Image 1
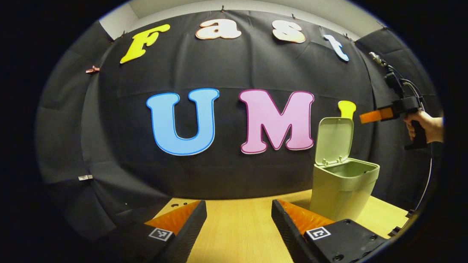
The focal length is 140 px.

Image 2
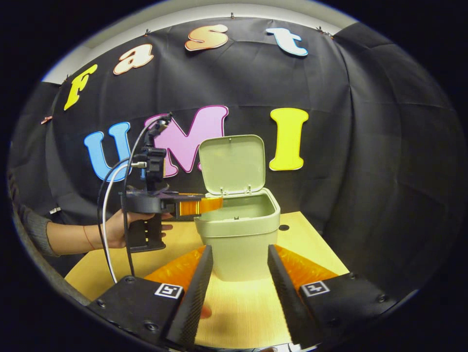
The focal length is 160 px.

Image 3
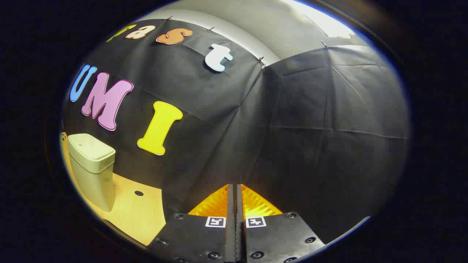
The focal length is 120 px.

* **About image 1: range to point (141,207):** 588 millimetres.
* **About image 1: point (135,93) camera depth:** 543 millimetres.
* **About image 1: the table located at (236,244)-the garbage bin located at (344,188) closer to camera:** The garbage bin.
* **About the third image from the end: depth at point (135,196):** 586 millimetres.
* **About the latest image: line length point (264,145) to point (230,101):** 354 millimetres.
